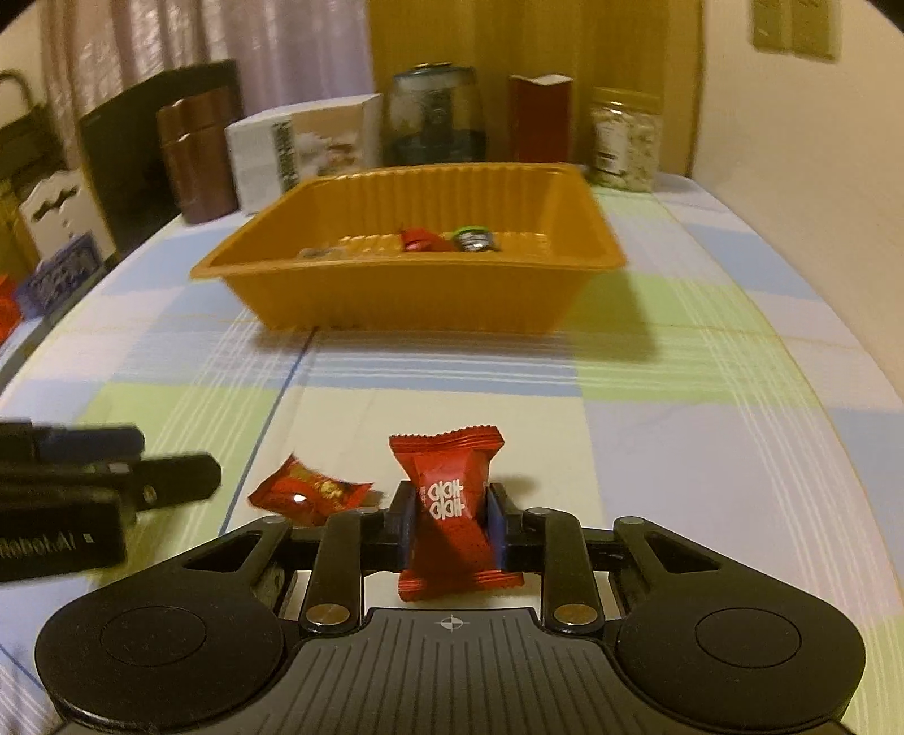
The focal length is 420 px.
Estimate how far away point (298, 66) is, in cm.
108.2
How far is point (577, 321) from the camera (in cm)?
27.5
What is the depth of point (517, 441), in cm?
20.6
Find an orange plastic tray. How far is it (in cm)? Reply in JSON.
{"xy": [516, 284], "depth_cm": 22.8}
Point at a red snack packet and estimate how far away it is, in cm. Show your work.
Location: (447, 468)
Edges: (440, 434), (461, 592)
Span in pixels = √((461 - 440)² + (592 - 434)²) = 159 px
Actual span ≈ 5.5 cm
Distance = focal length × actual span / span in pixels = 420 × 5.5 / 159 = 14.5 cm
